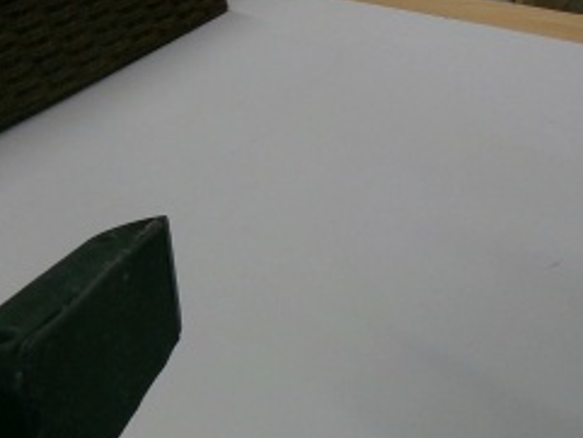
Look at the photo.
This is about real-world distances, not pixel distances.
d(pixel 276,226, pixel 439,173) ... 3.9 in
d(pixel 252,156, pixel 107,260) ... 10.9 in
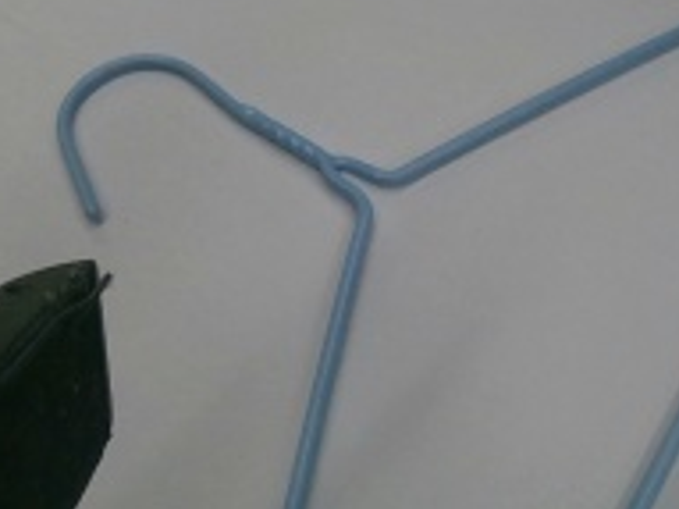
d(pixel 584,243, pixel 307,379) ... 3.4 in
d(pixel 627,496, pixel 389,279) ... 3.1 in
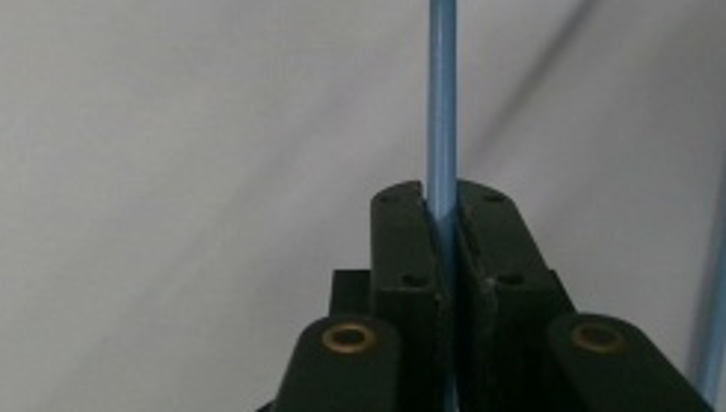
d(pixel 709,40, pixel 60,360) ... 7.3 in
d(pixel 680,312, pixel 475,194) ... 2.7 in
